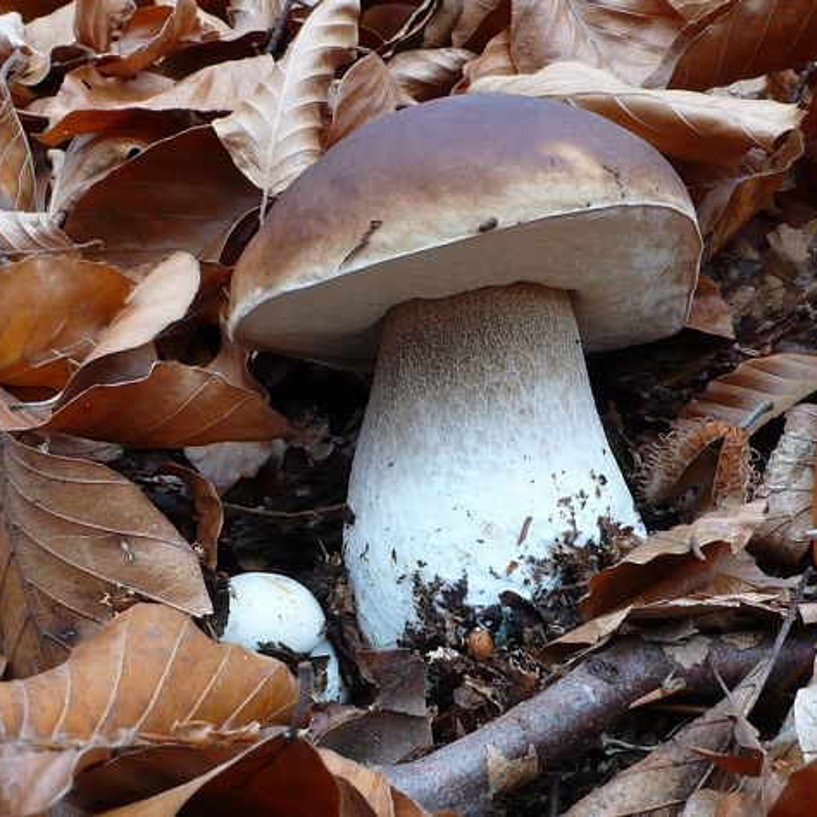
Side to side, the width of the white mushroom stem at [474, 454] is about 7 cm.
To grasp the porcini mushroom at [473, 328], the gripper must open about 11 cm.
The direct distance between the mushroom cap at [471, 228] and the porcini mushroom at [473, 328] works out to 6 cm.
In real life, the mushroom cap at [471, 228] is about 10 cm long.
